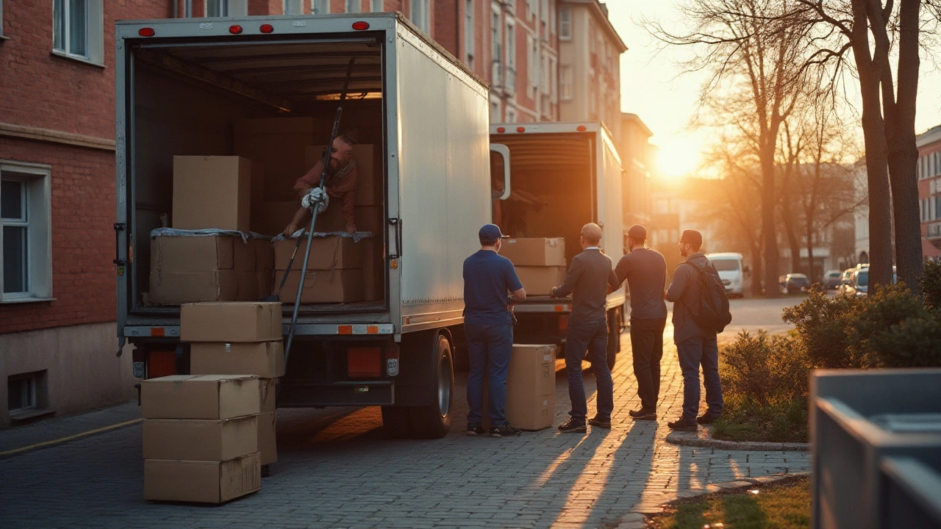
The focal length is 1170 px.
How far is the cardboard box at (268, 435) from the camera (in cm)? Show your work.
Opposite edges: (266, 412), (268, 465)
True size ≈ 37.7 cm
Size in pixels = √((268 - 266)² + (465 - 412)²) = 53 px
Distance from the camera = focal length · true size / size in pixels = 1170 · 37.7 / 53 = 832.2 cm
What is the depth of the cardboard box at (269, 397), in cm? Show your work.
Opposite edges: (268, 378), (268, 412)
True size ≈ 24.2 cm
Size in pixels = 412 - 378 = 34 px
Distance from the camera = focal length · true size / size in pixels = 1170 · 24.2 / 34 = 832.8 cm
